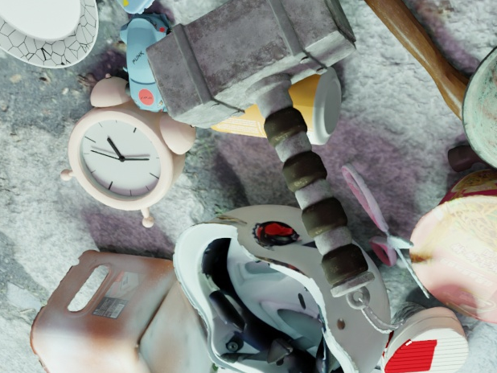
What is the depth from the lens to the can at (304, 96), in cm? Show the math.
Opposite edges: (215, 131), (335, 69)
Actual size across the view: about 13.7 cm
Size in pixels = sqrt((335 - 215)^2 + (131 - 69)^2) = 135 px
Focal length: about 740 px
Depth = focal length * actual size / size in pixels = 740 * 13.7 / 135 = 75.1 cm
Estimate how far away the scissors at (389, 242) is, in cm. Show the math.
Opposite edges: (344, 178), (430, 294)
Actual size across the view: about 15.7 cm
Size in pixels = sqrt((430 - 344)^2 + (294 - 178)^2) = 144 px
Depth = focal length * actual size / size in pixels = 740 * 15.7 / 144 = 80.7 cm
